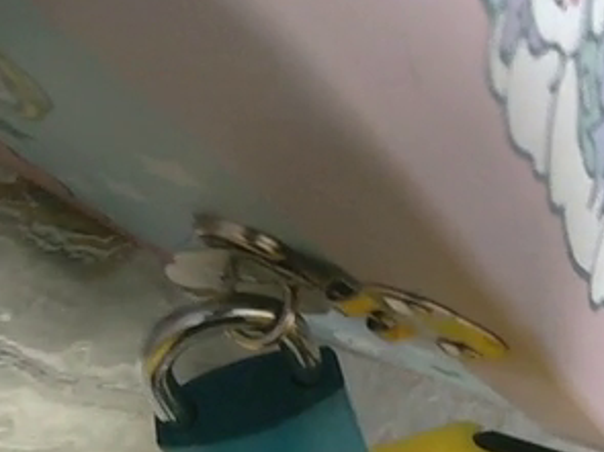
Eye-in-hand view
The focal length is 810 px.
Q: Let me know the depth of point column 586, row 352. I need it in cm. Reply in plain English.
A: Approximately 10.0 cm.
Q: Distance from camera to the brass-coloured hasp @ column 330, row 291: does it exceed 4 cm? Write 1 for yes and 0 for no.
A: 1
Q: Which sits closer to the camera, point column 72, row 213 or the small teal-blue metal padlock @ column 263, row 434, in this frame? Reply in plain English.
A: the small teal-blue metal padlock @ column 263, row 434
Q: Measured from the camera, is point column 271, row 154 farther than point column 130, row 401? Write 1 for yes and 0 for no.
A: 0
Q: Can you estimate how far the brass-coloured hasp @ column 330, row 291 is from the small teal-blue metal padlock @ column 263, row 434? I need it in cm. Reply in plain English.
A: Somewhere around 2.3 cm.
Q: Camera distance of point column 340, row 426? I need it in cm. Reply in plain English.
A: Its depth is about 10.7 cm.
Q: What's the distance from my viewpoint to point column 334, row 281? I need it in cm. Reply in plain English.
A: Its depth is about 8.9 cm.
